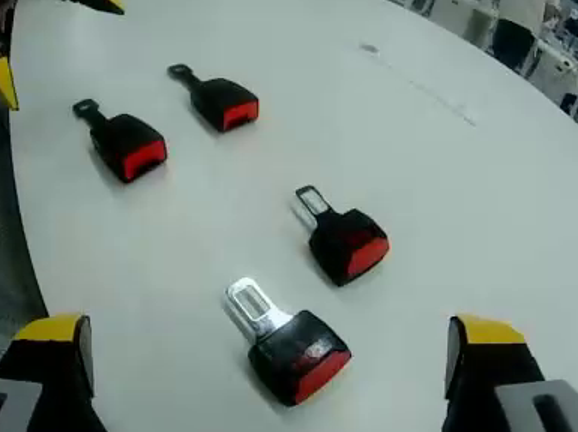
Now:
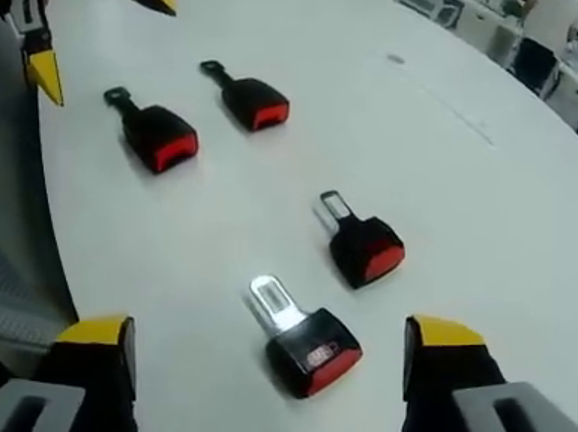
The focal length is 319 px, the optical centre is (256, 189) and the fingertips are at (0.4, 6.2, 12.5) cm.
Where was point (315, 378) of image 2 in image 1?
[302, 384]
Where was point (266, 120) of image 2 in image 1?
[236, 120]
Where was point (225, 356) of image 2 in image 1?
[206, 365]
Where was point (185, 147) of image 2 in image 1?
[154, 154]
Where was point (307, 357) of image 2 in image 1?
[292, 363]
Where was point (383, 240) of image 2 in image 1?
[365, 233]
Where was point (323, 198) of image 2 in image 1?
[299, 194]
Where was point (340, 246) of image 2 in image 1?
[319, 243]
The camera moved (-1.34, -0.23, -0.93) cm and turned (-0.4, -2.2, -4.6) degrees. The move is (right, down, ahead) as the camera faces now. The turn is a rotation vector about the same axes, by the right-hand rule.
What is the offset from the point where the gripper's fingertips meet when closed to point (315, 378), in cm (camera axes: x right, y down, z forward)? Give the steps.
In image 1: (302, 384)
Lens distortion: too large to triangulate
Depth ~ 16.7 cm
Right of the camera ~ 3.6 cm
Down from the camera ~ 11.5 cm
From the fingertips = (right, down, depth) - fingertips = (3.6, 11.5, 16.7) - (0.4, 6.2, 12.5) = (3.2, 5.3, 4.2) cm
Between the fingers? no
